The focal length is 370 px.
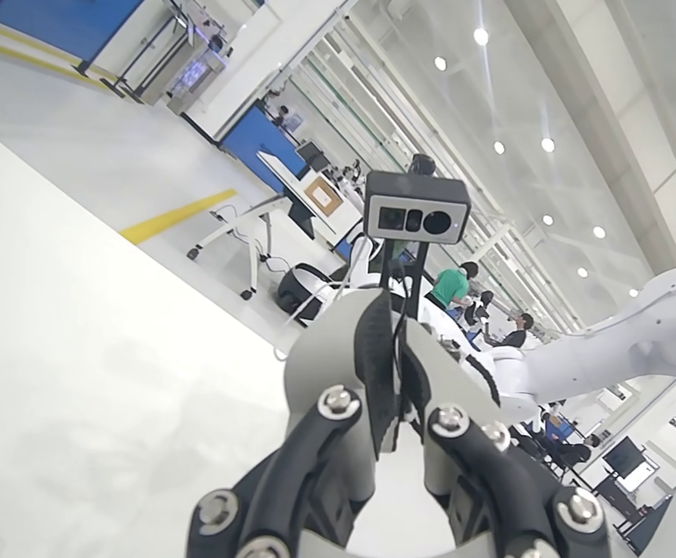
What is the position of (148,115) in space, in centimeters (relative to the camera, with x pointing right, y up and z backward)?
(-197.1, 170.2, -431.0)

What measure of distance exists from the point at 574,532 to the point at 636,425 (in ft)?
19.306

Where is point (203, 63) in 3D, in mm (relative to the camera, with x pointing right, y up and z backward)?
(-1571, 2527, -4799)

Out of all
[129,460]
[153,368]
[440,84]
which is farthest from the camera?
[440,84]

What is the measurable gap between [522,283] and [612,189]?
190.0 cm

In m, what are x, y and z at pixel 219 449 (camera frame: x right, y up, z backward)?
(-0.122, -0.174, -0.378)

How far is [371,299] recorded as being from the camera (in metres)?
0.120

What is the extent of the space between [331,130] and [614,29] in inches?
151.37

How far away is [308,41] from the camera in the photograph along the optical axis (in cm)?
442.2

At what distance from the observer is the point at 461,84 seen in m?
5.241

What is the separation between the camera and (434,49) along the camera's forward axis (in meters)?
5.109

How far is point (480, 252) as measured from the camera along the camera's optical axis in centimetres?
586.0

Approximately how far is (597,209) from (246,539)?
244.12 inches

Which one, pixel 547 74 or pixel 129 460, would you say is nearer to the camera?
pixel 129 460

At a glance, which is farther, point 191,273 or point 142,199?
point 142,199

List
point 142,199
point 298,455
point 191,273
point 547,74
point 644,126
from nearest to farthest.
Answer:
point 298,455 < point 191,273 < point 142,199 < point 644,126 < point 547,74

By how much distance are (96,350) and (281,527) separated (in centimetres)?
38.3

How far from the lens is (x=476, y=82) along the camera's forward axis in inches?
196.03

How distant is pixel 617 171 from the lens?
4.296 metres

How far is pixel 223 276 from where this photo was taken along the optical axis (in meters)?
2.484

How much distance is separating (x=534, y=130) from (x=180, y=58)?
14.251 feet

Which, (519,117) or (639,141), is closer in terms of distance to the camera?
(639,141)

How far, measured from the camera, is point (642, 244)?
4.733m
